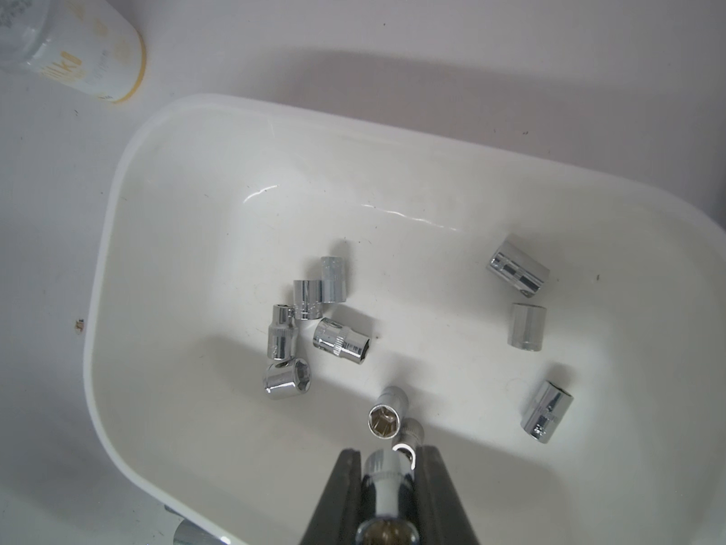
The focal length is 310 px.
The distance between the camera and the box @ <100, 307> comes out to 142 millimeters.
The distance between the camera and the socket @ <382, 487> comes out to 73 millimeters.
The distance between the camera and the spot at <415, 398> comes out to 169 millimeters.
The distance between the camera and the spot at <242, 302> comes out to 194 millimeters.
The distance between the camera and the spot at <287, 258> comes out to 186 millimeters.
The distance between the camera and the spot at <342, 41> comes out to 180 millimeters.
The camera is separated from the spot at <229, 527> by 126 millimeters.
